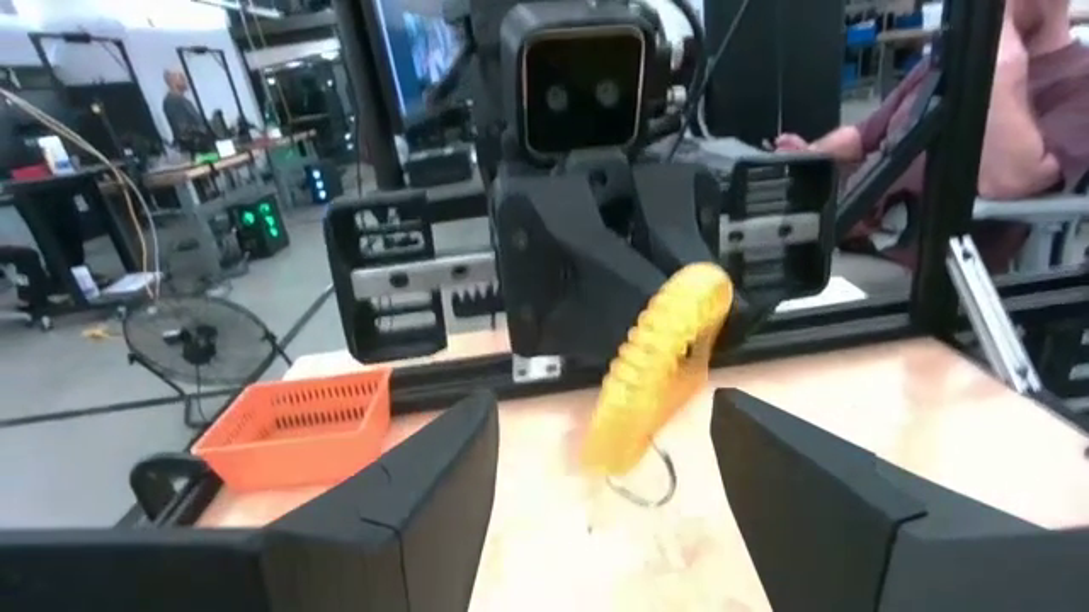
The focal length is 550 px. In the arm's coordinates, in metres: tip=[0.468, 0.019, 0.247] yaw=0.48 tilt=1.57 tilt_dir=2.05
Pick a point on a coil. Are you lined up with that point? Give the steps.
Coil: at (655, 383)
Where the gripper would land if lowered straight down: (601, 415)
Offset right in the image ≈ 0.012 m
Offset up in the image ≈ -0.001 m
Image right, in the arm's axes = (cos(yaw), sin(yaw)) = (cos(0.48), sin(0.48)) = (0.887, 0.462)
Image up, in the arm's axes = (-sin(yaw), cos(yaw)) = (-0.462, 0.887)
Move = offset right · image right + offset up · image up = 0.012 · (0.887, 0.462) + (-0.001) · (-0.462, 0.887) = (0.011, 0.005) m
New position = tip + move = (0.468, 0.019) + (0.011, 0.005) = (0.479, 0.024) m
Distance to move = √(0.011² + 0.005²) = 0.012 m
Lined up (within 0.02 m)? 0.012 < 0.02, so yes
